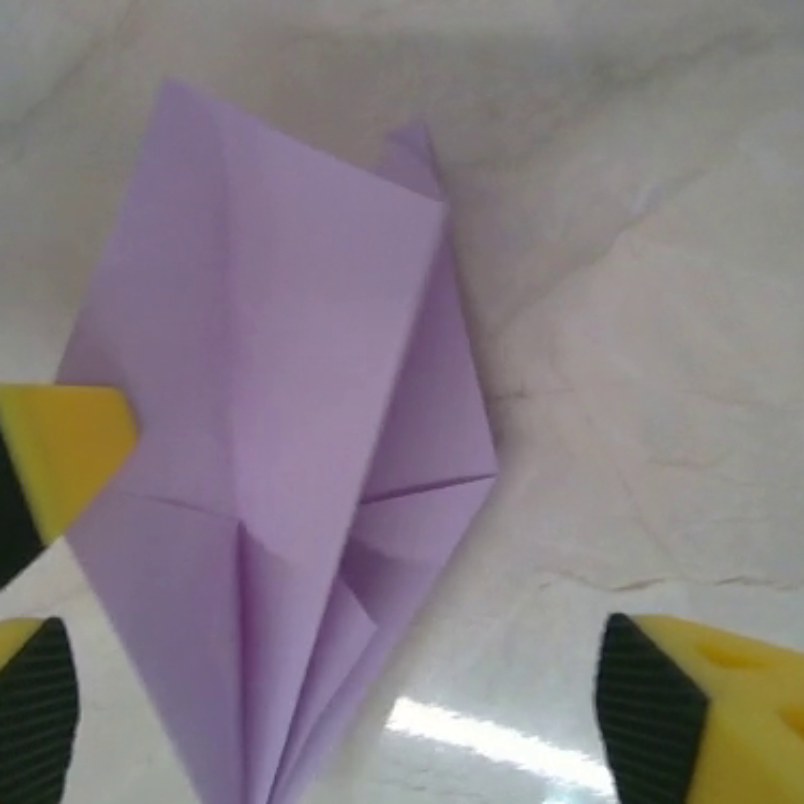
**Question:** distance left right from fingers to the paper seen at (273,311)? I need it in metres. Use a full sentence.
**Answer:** Compared with the fingertips, the paper sits off to the side by 0.014 m left.

